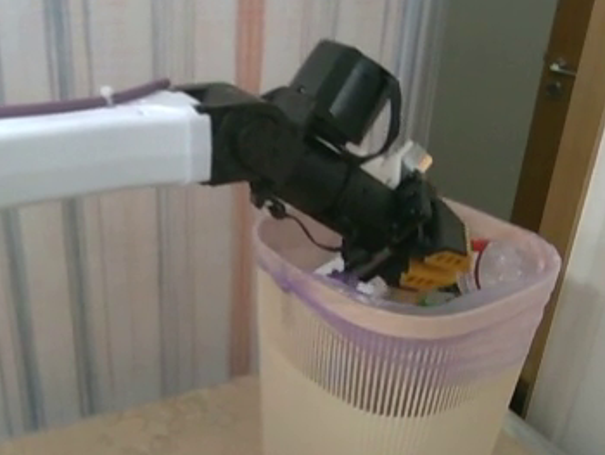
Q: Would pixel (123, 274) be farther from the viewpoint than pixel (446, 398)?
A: Yes.
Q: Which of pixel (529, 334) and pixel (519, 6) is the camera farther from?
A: Pixel (519, 6).
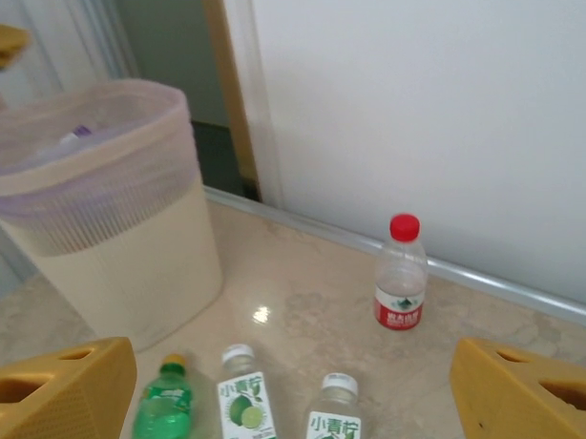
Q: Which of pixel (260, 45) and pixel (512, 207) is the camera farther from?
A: Pixel (260, 45).
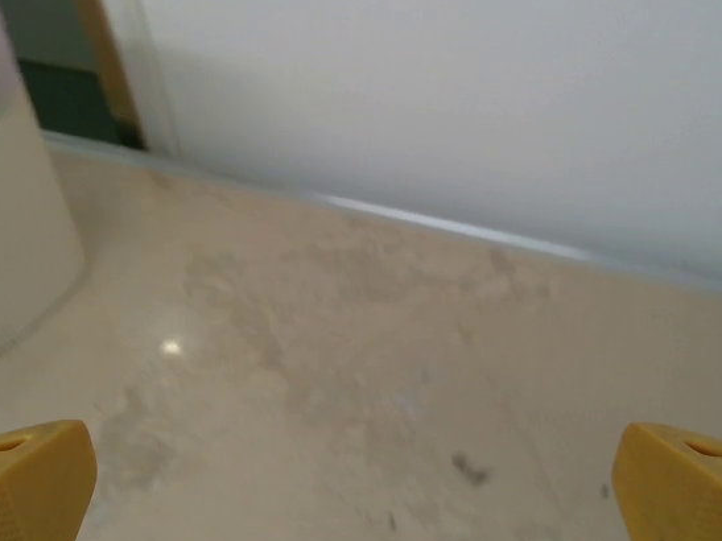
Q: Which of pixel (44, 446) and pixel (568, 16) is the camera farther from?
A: Pixel (568, 16).
